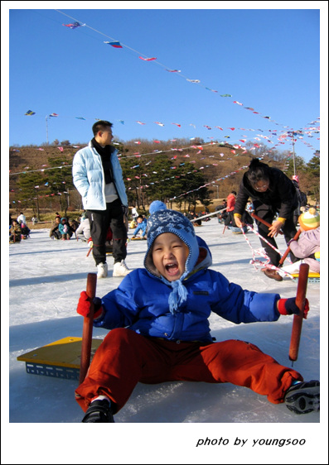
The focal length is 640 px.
- Roughly how long would you say the wooden stick with red tip seen at (88, 328) is? Reply in plain English.
- Best guess, 1.0ft.
- Before the grasp: does the wooden stick with red tip seen at (88, 328) fit within a 0.05ft grip aperture?
- Nope
- Do you know how wide the knit beanie hat seen at (183, 233) is? Reply in plain English.
- Somewhere near 0.5ft.
- Which is bigger, really: the knit beanie hat seen at (183, 233) or the red snow pant seen at (178, 366)? Reply in plain English.
- The red snow pant, in real size.
- the child sitting on ice seen at (181, 327) how wide
Reply in plain English.
- 2.5ft or so.
- Please report the distance between the lens and the knit beanie hat seen at (183, 233). Reply in plain English.
- 6.5ft.
